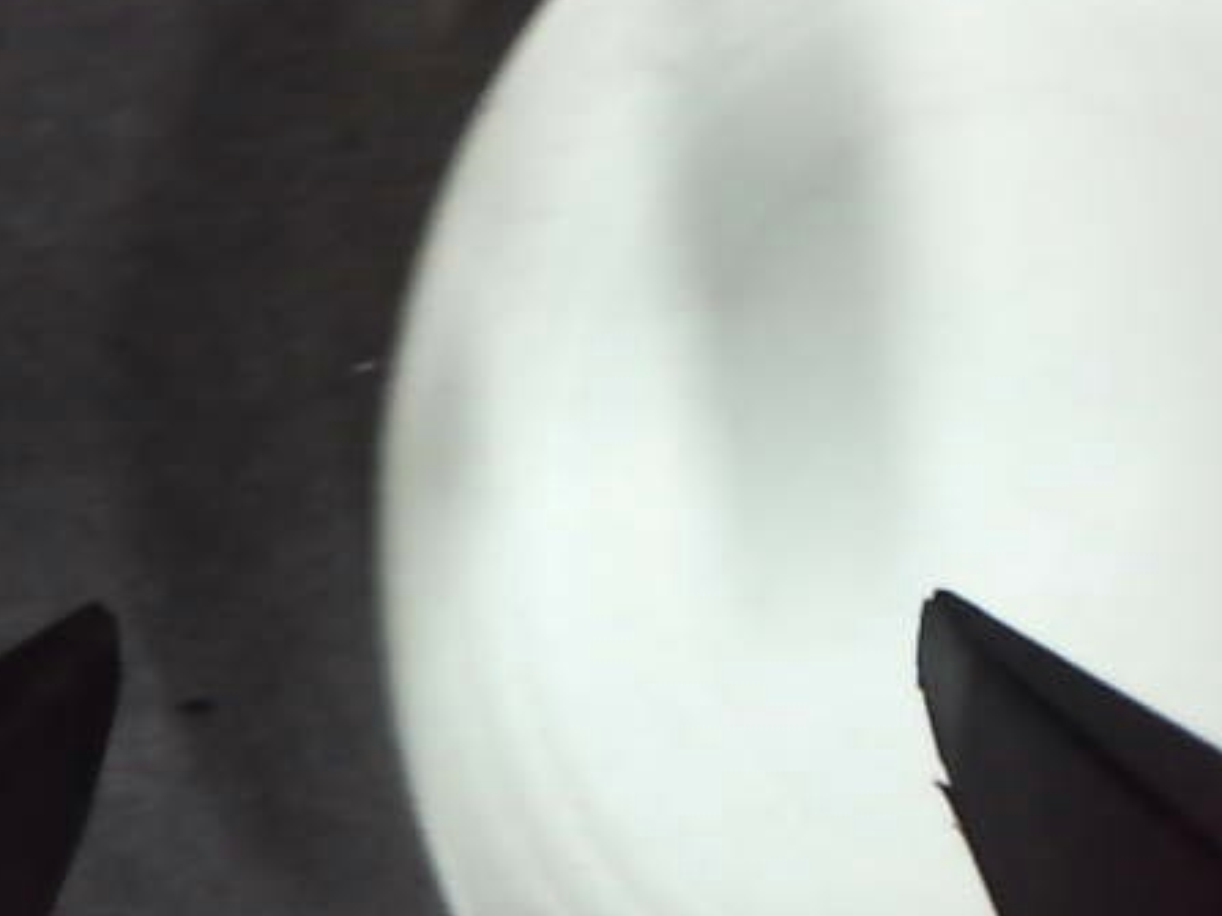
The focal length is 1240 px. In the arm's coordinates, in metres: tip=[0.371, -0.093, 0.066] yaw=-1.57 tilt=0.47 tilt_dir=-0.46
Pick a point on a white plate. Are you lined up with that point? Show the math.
White plate: at (906, 231)
Spot straight below the gripper: (483, 594)
Gap right in the picture ≈ 0.064 m
Gap up in the picture ≈ 0.047 m
Picture right, in the arm's axes = (cos(yaw), sin(yaw)) = (cos(-1.57), sin(-1.57)) = (0.001, -1.000)
Picture up, in the arm's axes = (-sin(yaw), cos(yaw)) = (1.000, 0.001)
Move = gap right * picture right + gap up * picture up = 0.064 * (0.001, -1.000) + 0.047 * (1.000, 0.001) = (0.047, -0.064) m
Target = tip + move = (0.371, -0.093) + (0.047, -0.064) = (0.418, -0.157) m
Distance to move = sqrt(0.047^2 + (-0.064)^2) = 0.079 m
Lined up (within 0.02 m)? 0.079 >= 0.02, so no
